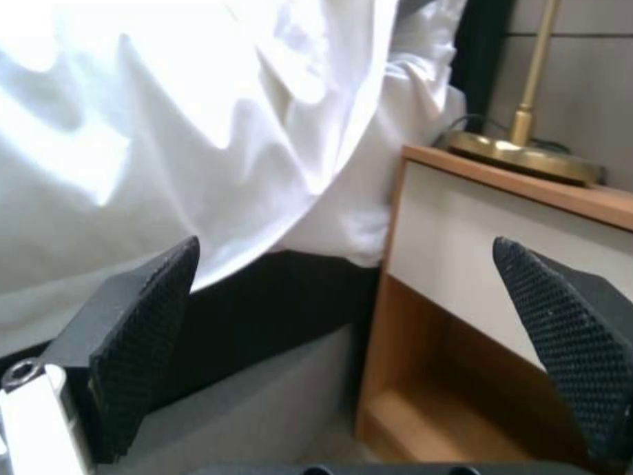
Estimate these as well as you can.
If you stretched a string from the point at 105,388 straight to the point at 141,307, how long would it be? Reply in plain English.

The Euclidean distance from the point at 105,388 to the point at 141,307 measures 1.7cm.

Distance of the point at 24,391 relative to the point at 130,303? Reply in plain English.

In the real scene, the point at 130,303 and the point at 24,391 are separated by 2.4cm, point to point.

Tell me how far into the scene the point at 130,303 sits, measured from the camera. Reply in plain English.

From the lens, the point at 130,303 is about 8.3cm away.

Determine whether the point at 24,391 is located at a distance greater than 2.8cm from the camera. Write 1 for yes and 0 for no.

1

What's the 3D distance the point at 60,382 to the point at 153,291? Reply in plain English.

The point at 60,382 and the point at 153,291 are 2.7cm apart.

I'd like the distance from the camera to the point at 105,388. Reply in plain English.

The distance from the camera to the point at 105,388 is 7.2cm.

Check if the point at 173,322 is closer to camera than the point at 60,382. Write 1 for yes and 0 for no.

0

